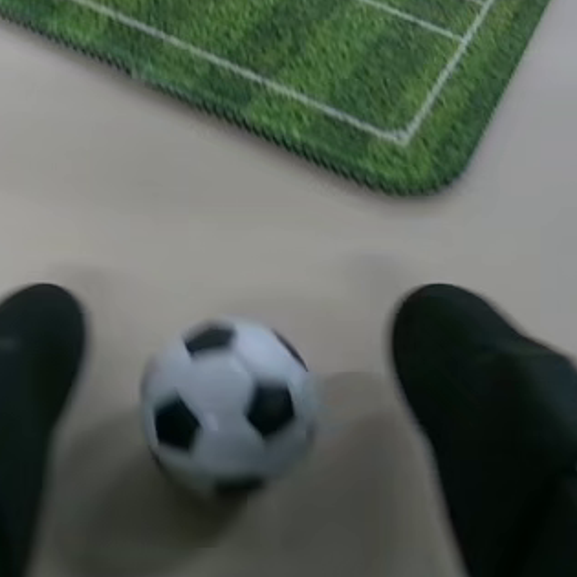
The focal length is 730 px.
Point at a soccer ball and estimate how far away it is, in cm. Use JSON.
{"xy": [228, 405], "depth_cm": 9.3}
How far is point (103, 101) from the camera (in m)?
0.147
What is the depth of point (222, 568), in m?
0.088
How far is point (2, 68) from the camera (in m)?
0.151
